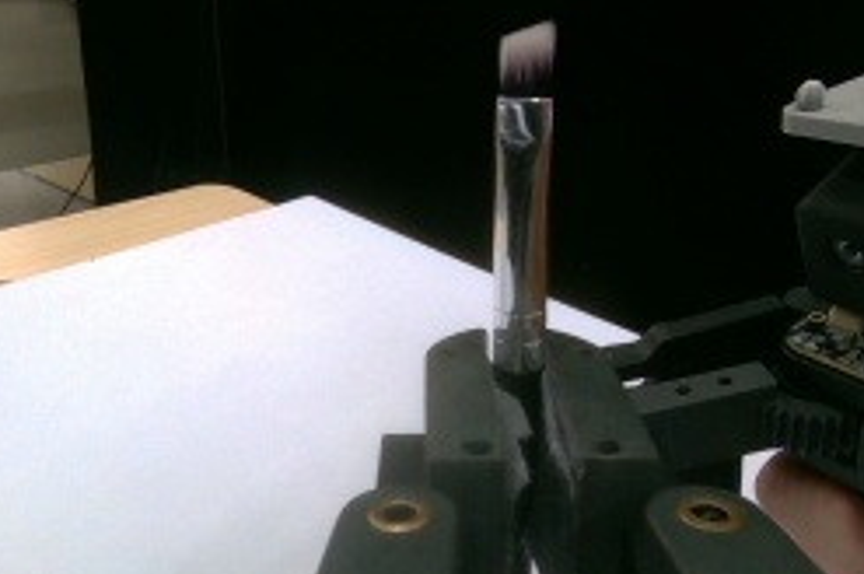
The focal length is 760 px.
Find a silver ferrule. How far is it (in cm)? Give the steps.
Pixel: (522, 113)
Edges: (518, 372), (525, 99)
Span in the image = sqrt((525 - 518)^2 + (372 - 99)^2) = 273 px
True span: about 3.3 cm
Depth = focal length * true span / span in the image = 760 * 3.3 / 273 = 9.2 cm
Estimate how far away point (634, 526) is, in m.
0.075
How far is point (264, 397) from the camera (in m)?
0.370
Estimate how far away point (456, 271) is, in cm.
53.6
